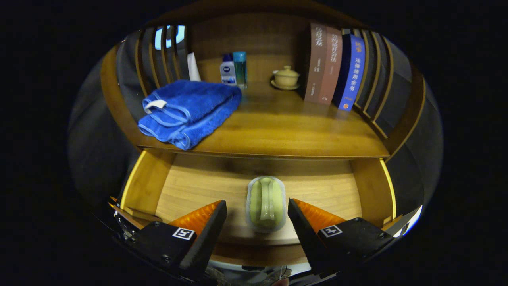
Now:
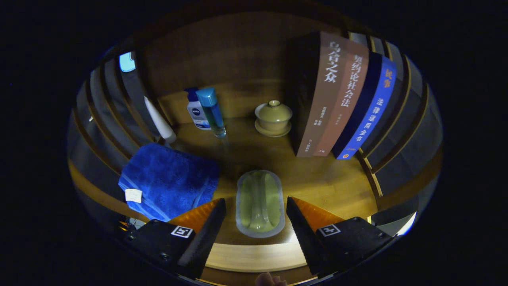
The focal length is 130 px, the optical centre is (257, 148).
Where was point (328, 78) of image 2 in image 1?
[317, 44]
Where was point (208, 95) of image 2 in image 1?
[241, 54]
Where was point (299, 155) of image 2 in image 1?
[306, 99]
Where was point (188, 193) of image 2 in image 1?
[215, 95]
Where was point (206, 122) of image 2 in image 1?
[233, 78]
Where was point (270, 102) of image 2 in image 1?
[284, 66]
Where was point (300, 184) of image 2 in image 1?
[308, 115]
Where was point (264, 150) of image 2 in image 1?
[278, 97]
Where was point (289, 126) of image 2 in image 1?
[298, 84]
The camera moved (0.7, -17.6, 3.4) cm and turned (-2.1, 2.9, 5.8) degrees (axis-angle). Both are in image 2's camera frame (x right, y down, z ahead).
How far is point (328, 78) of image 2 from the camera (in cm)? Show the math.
Match in image 1: (317, 44)
Lens distortion: too large to triangulate
Depth by eye ≈ 12.3 cm
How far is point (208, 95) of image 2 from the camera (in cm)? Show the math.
Match in image 1: (241, 54)
Lens distortion: too large to triangulate
Depth by eye ≈ 20.6 cm
